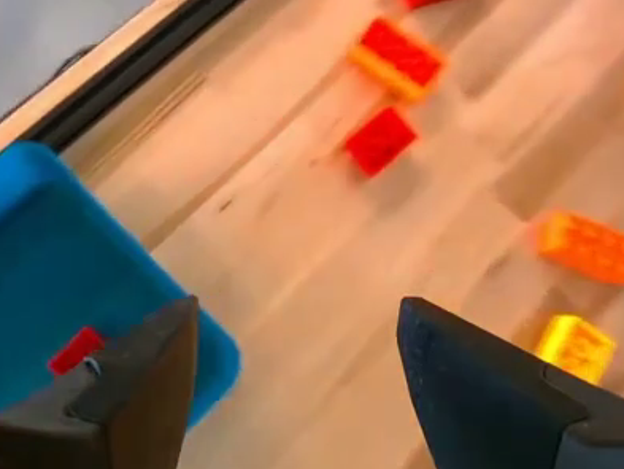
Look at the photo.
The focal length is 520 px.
Reading the image from its top edge downward, does the yellow-orange block near (x=577, y=348) come after the small red block near (x=386, y=134)?
yes
Tap the small red block near (x=386, y=134) on its right side, camera view. Does the small red block near (x=386, y=134) end up closer or farther, relative to the yellow-orange block near (x=577, y=348)?
farther
After a horizontal flip of the picture, which one should I tell a viewer is the rightmost, the long orange block near (x=594, y=250) or the small red block near (x=386, y=134)?
the small red block
In OpenGL-style texture coordinates with v = 0 at the bottom of the image, which has the smaller v, the long orange block near (x=594, y=250) or the small red block near (x=386, y=134)?
the long orange block
